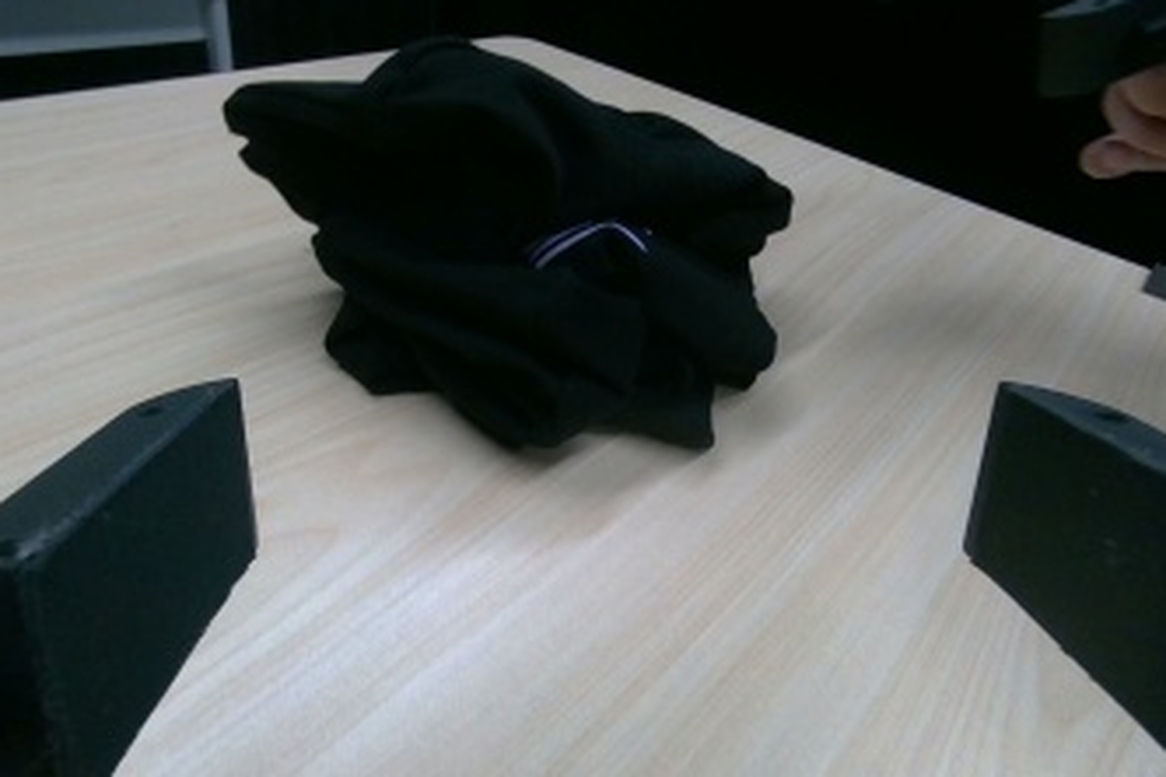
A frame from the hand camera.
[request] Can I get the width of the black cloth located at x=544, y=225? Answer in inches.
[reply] 4.1 in.
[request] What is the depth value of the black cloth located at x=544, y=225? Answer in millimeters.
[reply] 240 mm.
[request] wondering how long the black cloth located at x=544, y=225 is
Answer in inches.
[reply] 7.6 in.
